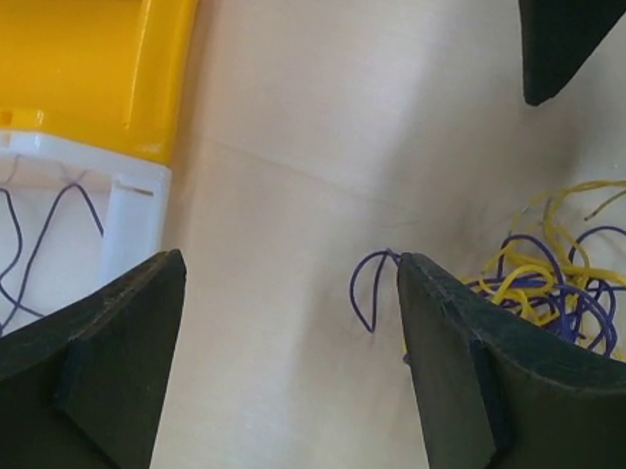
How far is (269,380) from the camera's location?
29.3cm

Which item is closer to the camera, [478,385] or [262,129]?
[478,385]

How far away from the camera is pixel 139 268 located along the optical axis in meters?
0.13

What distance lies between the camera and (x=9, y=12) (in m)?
0.34

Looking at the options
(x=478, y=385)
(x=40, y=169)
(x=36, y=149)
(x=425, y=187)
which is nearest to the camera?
(x=478, y=385)

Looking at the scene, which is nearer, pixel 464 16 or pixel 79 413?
pixel 79 413

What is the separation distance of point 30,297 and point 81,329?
24.8 cm

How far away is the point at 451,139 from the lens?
30.0 cm

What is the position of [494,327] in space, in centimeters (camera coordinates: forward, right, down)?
(9.3, 3.0, 1.5)

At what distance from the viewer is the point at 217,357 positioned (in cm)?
29.8

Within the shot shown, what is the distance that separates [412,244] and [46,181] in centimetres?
19.9

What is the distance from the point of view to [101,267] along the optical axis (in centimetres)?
26.4

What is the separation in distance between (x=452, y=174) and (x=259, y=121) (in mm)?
111

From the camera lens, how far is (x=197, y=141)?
317mm

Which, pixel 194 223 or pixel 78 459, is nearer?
pixel 78 459

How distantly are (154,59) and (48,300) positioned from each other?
0.473ft

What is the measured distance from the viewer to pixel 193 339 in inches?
11.83

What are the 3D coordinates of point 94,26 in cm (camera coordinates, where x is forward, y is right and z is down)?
(33.2, -13.3, -12.6)

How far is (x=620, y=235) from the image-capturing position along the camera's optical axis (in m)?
0.28

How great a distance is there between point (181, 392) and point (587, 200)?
0.23 meters

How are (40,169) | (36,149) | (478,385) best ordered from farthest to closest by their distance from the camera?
(40,169) → (36,149) → (478,385)

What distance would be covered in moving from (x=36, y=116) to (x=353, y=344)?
7.26 inches

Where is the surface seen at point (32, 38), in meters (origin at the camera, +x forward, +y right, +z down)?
(0.336, -0.173, -0.121)
